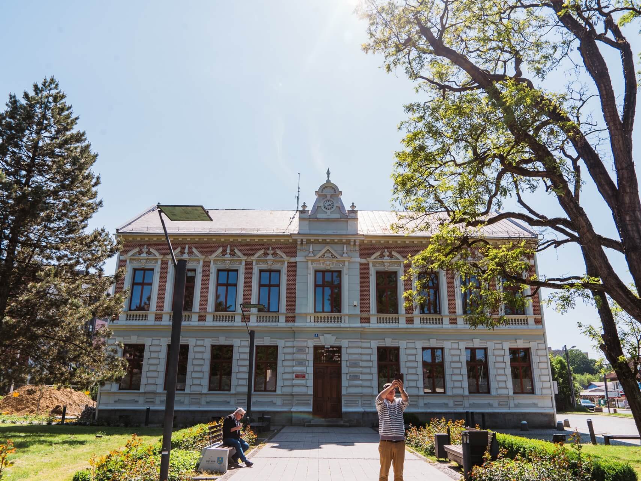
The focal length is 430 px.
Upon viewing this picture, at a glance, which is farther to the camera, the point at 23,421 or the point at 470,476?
the point at 23,421

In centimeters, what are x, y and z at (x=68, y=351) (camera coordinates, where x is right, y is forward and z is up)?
(-1017, 1725, -447)

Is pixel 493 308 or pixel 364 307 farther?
pixel 364 307

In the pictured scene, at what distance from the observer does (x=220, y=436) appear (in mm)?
11854

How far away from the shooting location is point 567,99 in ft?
32.6

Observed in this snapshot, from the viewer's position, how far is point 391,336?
2281 cm

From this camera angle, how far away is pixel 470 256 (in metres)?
14.2

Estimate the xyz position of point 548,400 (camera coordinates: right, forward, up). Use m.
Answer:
(11.93, 22.13, -8.38)

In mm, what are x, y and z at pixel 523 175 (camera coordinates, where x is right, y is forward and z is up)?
(4967, 10367, 1583)

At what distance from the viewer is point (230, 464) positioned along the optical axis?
1077cm

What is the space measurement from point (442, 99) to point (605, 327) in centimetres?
934

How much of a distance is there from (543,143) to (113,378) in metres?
19.0

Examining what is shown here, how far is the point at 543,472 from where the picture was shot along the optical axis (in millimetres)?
8200

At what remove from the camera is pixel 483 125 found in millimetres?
10634

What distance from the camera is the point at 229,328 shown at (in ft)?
75.0

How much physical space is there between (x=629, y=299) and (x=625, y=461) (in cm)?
429

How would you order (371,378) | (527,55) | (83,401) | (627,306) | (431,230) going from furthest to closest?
(83,401) > (371,378) > (431,230) > (527,55) > (627,306)

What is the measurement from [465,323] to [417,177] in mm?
13375

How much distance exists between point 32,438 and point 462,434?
15.0 m

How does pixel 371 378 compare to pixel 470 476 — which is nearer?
pixel 470 476

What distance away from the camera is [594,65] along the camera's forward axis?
9536 mm

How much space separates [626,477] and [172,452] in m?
9.63

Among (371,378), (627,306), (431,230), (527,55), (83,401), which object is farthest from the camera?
(83,401)
